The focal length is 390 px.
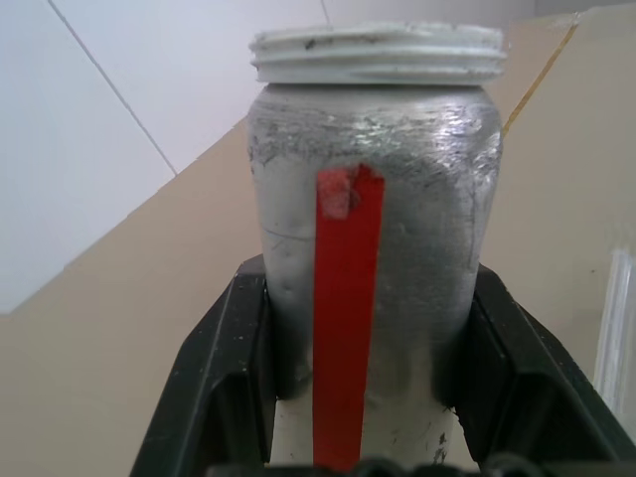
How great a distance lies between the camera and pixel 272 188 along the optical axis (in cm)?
6.3

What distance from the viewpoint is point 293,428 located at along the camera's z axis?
0.080m

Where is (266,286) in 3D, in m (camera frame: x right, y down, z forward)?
(-0.010, 0.009, 0.073)

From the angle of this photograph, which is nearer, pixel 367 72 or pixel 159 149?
pixel 367 72

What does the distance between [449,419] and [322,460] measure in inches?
1.06

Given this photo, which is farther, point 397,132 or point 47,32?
point 47,32

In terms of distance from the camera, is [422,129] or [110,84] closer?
[422,129]

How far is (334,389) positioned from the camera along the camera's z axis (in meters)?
0.066

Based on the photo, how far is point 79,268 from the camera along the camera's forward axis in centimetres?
47.2

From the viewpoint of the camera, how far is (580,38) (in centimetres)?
43.9

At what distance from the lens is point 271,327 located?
0.240 feet

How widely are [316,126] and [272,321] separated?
36 mm

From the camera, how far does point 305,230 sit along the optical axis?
0.061 m

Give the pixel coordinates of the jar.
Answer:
(372,198)

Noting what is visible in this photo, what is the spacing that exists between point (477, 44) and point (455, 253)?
0.102 ft

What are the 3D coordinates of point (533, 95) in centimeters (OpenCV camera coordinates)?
(21.0, -14.0, 38.6)

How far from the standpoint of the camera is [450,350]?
6.9 cm

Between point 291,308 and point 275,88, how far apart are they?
3.6 cm
